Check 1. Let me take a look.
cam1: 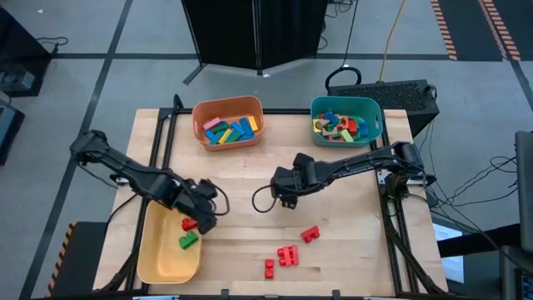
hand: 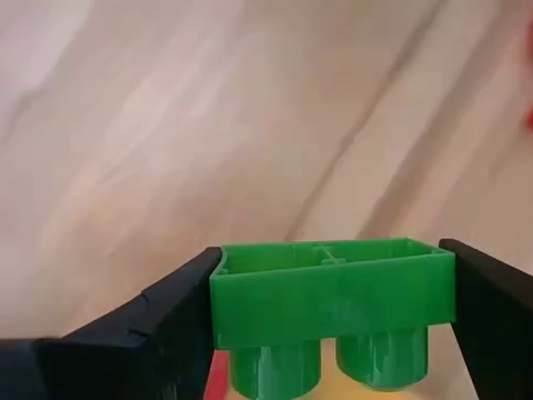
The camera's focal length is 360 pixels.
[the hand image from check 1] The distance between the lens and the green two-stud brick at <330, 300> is 8.1 cm.
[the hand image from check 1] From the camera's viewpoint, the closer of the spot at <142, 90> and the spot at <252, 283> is the spot at <252, 283>.
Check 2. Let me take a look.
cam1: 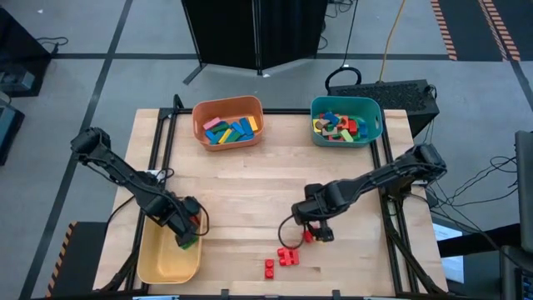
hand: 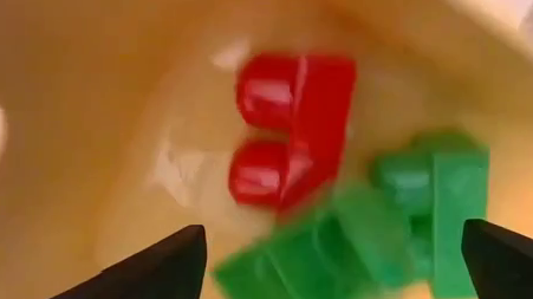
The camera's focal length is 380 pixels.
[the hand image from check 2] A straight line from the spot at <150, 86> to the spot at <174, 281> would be 9.2 cm long.
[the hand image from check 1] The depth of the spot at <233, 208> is 25.5 cm.
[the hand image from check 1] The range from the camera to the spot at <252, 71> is 25.0 cm.
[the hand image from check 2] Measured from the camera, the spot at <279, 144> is 15.0 cm away.
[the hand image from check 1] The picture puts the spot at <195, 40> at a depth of 24.3 cm.
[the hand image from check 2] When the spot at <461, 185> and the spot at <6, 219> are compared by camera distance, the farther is the spot at <6, 219>.
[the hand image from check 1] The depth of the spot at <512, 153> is 28.0 cm.
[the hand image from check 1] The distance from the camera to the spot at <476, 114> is 27.3 cm.
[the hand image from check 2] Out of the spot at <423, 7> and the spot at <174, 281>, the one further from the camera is the spot at <423, 7>.
